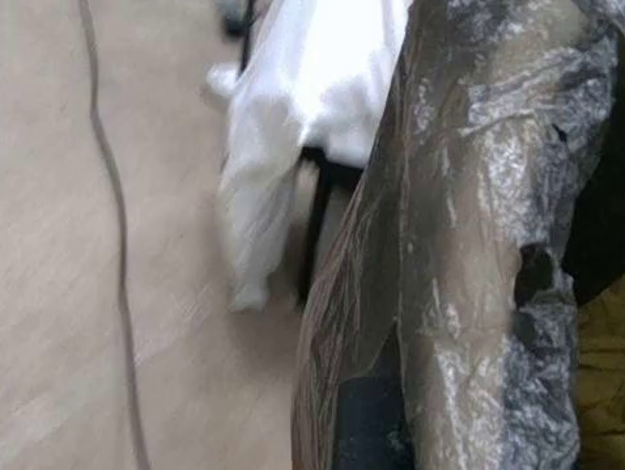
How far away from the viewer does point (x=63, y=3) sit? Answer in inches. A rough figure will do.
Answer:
About 55 inches.
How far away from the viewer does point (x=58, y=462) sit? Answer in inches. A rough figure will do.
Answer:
About 28 inches.
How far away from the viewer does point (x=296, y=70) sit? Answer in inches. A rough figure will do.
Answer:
About 28 inches.
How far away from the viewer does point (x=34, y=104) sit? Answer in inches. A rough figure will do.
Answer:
About 45 inches.
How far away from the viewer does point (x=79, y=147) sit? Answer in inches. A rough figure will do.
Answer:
About 43 inches.
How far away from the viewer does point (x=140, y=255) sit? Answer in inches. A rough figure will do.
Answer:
About 38 inches.
